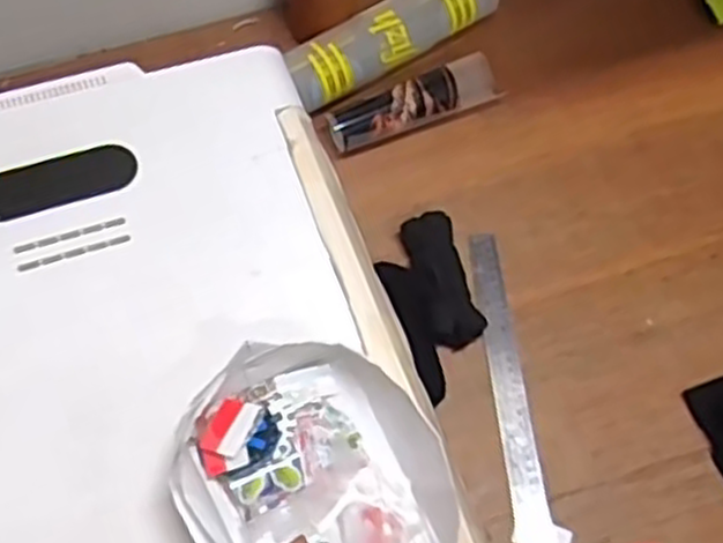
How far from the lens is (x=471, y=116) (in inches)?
35.07

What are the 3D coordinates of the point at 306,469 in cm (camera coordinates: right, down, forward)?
(-3.6, 12.7, 55.3)

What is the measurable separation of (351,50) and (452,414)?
385 mm

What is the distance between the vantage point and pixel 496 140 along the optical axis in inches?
34.92

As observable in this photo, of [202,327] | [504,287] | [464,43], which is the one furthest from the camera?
[464,43]

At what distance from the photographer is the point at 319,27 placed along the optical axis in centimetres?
91.6

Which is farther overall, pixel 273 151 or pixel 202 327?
pixel 273 151

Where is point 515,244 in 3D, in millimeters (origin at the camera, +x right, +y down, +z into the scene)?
(148, -26, 848)

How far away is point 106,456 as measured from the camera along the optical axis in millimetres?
559

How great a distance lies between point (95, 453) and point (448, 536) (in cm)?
23.3

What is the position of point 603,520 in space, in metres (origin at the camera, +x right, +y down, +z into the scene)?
(0.204, 0.211, 0.750)

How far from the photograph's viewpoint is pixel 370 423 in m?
0.578

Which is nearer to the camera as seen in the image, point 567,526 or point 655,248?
point 567,526

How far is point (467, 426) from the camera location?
2.509ft

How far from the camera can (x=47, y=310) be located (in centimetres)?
60.0

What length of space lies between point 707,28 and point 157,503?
806 millimetres

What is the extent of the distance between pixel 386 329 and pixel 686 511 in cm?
32.3

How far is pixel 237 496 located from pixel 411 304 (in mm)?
303

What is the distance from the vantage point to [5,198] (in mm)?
633

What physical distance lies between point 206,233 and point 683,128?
0.553 metres

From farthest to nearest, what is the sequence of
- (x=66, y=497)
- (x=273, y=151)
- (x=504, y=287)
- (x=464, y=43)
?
(x=464, y=43) > (x=504, y=287) > (x=273, y=151) > (x=66, y=497)

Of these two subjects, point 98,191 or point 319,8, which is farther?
point 319,8

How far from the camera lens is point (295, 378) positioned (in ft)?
1.933
